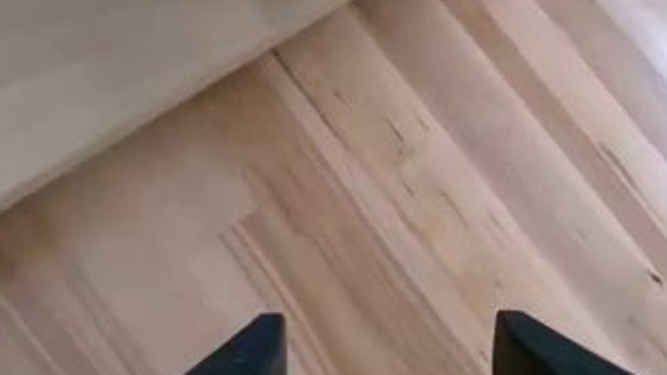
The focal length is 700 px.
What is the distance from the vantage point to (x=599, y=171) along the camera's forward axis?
0.346m

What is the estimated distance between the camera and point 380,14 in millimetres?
350

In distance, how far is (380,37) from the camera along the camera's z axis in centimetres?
34.6

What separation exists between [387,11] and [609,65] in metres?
0.119

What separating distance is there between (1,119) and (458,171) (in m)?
0.196

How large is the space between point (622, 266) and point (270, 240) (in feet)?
0.550

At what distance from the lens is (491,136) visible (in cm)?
34.1

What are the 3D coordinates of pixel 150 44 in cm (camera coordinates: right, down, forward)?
(-7.1, -5.5, 27.3)

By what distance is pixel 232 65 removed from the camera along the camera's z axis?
28.2 centimetres

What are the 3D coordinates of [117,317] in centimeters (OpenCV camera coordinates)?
(-8.8, 5.3, 28.3)

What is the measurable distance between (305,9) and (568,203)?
15.5 centimetres

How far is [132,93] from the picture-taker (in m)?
0.265

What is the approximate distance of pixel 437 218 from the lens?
323 mm

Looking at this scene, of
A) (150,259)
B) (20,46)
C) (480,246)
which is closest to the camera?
(20,46)

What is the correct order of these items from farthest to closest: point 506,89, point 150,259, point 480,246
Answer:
point 506,89 > point 480,246 > point 150,259

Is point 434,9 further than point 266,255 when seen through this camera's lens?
Yes

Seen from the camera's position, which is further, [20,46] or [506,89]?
[506,89]

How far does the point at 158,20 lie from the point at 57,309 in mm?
122

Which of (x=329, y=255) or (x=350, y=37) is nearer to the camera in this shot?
(x=329, y=255)

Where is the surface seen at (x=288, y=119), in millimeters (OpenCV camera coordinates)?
(-21, -31, 324)

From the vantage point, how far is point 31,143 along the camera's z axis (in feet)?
0.827

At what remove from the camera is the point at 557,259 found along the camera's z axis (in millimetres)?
327

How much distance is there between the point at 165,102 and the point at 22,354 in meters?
0.114
